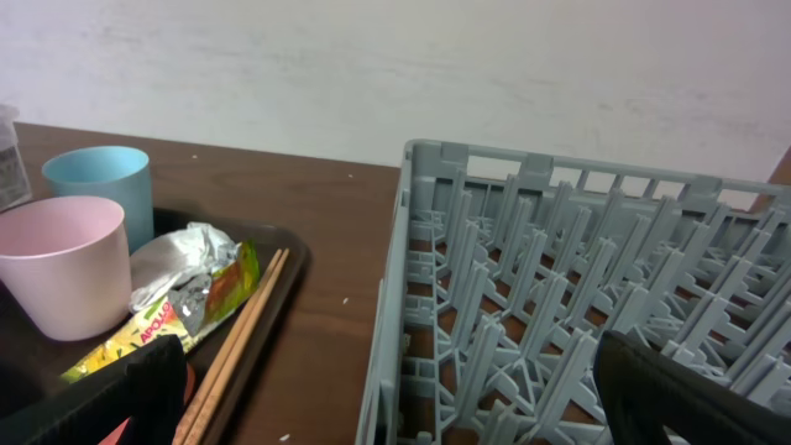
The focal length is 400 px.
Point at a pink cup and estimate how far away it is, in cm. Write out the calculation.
Location: (80, 223)
Opposite edges: (57, 198), (71, 339)
Span in the image = √((71 - 57)² + (339 - 198)²) = 142 px
Real span ≈ 9.8 cm
Distance = focal length · real span / span in the image = 400 · 9.8 / 142 = 27.6 cm
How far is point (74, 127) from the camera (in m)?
0.614
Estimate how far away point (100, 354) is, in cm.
26.0
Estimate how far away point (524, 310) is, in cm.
35.0
